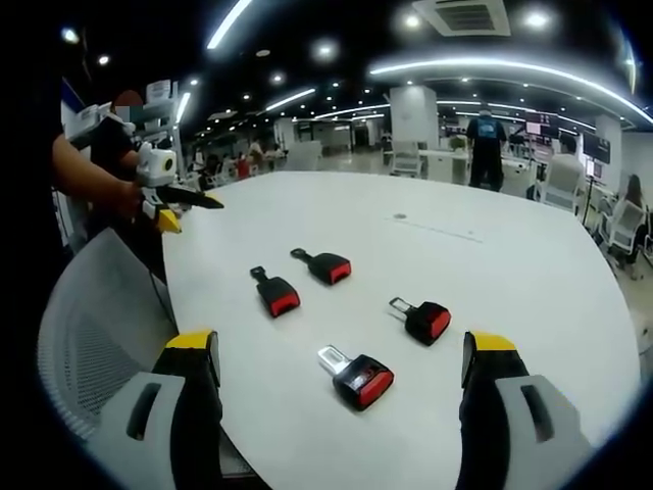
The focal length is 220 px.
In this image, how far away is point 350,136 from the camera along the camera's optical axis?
5.873 m

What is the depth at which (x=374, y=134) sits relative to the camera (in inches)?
218.94

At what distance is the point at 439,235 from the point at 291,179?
1218 mm

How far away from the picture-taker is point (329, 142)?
614.0 centimetres

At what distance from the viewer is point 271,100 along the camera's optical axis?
16.806ft

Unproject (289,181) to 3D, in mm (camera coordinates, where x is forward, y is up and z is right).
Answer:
(1447, 432, -300)

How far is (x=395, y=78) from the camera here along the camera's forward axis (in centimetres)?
402.7

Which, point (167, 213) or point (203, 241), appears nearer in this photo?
point (167, 213)

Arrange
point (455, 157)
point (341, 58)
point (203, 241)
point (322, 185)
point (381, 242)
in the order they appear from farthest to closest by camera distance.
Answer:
1. point (341, 58)
2. point (455, 157)
3. point (322, 185)
4. point (203, 241)
5. point (381, 242)

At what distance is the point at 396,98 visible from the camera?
4.434m

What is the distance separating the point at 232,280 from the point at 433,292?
0.392 m

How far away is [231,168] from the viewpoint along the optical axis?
472.1cm

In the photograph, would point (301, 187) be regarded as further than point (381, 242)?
Yes

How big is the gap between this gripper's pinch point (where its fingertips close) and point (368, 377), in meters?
0.098

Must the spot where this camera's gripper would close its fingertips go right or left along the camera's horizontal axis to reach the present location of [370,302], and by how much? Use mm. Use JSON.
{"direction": "right", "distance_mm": 57}

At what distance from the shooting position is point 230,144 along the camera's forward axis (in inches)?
227.10

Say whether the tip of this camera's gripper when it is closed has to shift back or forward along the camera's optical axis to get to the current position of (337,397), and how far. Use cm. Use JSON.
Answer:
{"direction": "forward", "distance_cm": 6.5}

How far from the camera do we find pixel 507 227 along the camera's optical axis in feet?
1.788

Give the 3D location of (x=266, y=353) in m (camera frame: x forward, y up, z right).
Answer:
(0.250, -0.146, -0.086)

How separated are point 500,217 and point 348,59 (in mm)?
4955

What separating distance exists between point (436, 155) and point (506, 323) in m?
3.071

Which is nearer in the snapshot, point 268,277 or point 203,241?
point 268,277

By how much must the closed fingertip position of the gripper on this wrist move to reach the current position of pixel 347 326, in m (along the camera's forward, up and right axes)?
(0.165, -0.056, 0.017)

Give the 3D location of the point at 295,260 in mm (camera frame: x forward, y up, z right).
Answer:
(473, -39, -81)

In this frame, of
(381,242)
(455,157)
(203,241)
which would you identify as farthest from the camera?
(455,157)

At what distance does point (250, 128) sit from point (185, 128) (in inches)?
83.23

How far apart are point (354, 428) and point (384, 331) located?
14.3cm
